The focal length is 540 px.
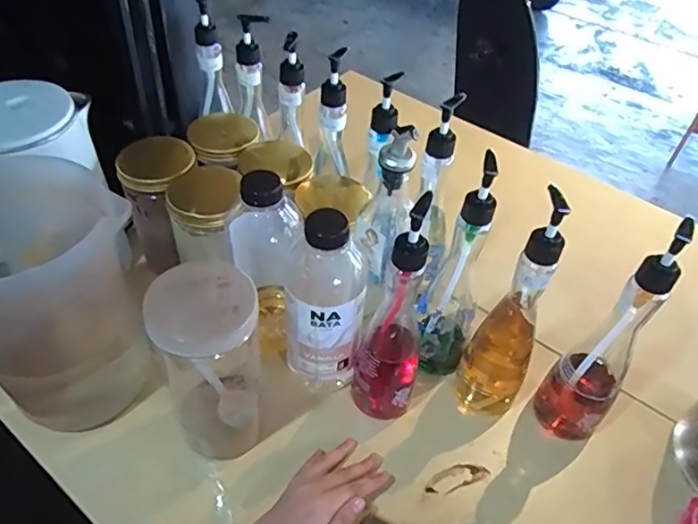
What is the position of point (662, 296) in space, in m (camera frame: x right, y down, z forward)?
(0.267, 0.029, 0.461)

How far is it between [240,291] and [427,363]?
0.895 ft

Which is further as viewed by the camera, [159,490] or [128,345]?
[128,345]

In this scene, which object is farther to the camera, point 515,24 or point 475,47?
point 475,47

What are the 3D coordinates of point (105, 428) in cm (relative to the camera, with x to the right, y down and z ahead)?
(-26.0, 17.8, 57.9)

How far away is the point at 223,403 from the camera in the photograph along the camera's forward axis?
1.837 ft

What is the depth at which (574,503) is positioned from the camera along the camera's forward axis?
556mm

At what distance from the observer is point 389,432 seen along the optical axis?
0.601 meters

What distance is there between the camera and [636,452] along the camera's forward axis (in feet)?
1.964

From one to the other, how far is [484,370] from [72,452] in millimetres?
431

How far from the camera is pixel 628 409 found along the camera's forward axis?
2.076 ft

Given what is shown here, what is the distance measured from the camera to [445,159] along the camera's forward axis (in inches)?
22.96

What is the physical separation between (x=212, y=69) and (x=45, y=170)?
32.5cm

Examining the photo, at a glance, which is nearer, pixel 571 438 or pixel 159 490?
pixel 159 490

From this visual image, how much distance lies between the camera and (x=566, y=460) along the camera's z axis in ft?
1.928

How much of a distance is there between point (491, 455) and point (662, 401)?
225 millimetres

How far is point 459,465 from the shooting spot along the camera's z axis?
22.61 inches

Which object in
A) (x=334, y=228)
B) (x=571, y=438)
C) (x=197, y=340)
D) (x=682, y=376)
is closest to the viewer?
(x=197, y=340)

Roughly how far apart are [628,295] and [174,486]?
18.59 inches

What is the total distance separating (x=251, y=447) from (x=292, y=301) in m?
0.169

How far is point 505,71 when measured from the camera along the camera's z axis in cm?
108.9

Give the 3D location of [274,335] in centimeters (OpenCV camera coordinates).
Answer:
(-9.1, 9.0, 66.4)

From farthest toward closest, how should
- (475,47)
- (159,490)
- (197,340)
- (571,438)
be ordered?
(475,47) → (571,438) → (159,490) → (197,340)
